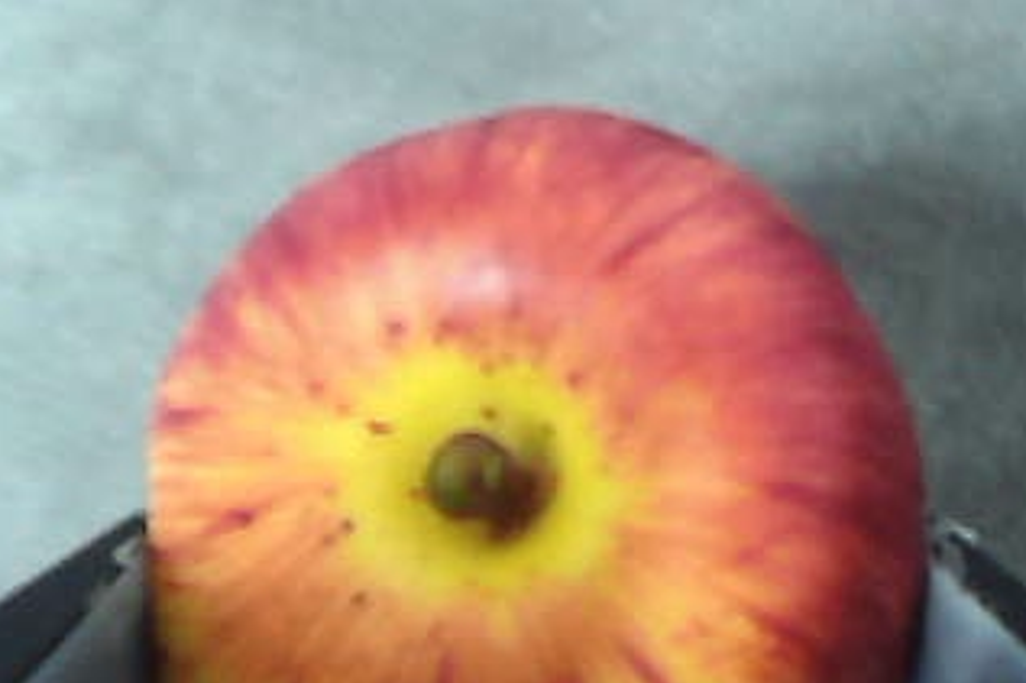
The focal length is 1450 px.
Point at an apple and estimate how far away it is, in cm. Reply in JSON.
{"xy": [542, 548], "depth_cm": 11.1}
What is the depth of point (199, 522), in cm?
11.8
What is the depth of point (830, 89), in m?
0.189
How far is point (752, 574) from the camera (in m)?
0.108
